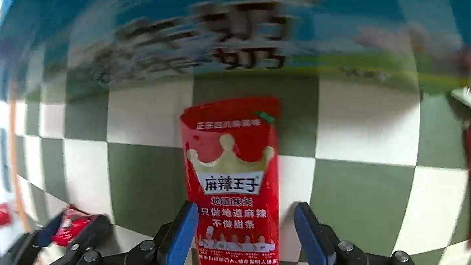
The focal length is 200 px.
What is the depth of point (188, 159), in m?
0.118
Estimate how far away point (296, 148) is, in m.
0.120
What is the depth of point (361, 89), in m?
0.111
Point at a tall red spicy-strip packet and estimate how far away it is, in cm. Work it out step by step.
Position in the image: (230, 138)
Endpoints: (188, 195), (278, 194)
Size in pixels = √((278 − 188)² + (195 − 194)²) = 90 px
Physical size ≈ 5.4 cm
Distance = focal length × physical size / size in pixels = 200 × 5.4 / 90 = 12.0 cm
